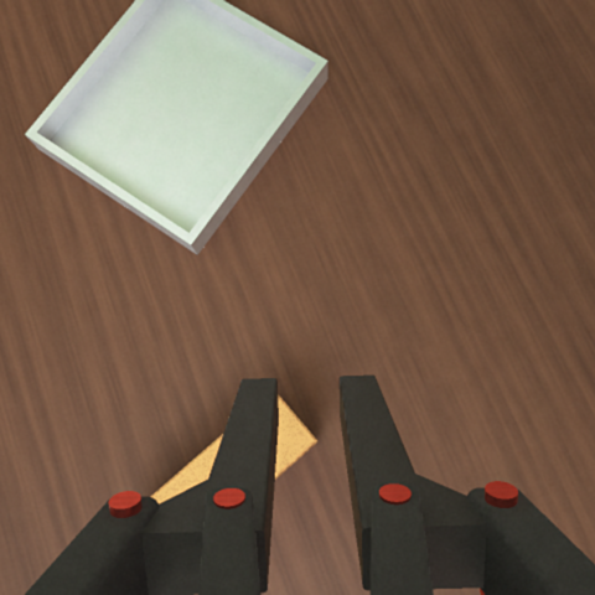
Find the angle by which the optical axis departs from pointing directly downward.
Around 13 deg

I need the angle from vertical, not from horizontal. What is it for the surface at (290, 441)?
Around 90 deg

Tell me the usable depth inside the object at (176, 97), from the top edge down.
Around 1.3 centimeters

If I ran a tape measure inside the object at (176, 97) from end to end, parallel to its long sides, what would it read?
Around 11.0 centimeters

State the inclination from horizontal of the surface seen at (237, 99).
Around 0 deg

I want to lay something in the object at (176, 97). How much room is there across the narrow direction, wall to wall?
Around 9.8 centimeters

